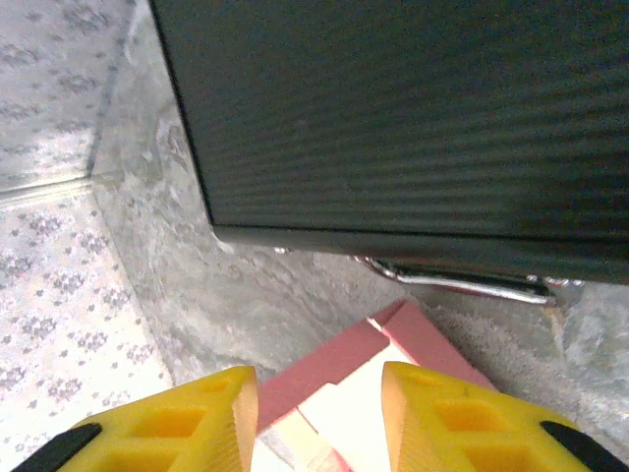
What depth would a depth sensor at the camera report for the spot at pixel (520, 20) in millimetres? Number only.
92

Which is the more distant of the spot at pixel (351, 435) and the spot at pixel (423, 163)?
spot at pixel (351, 435)

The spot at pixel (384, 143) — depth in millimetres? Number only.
132

